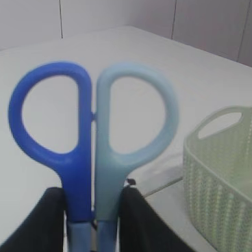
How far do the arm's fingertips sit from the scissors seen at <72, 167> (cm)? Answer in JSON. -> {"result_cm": 2.2}
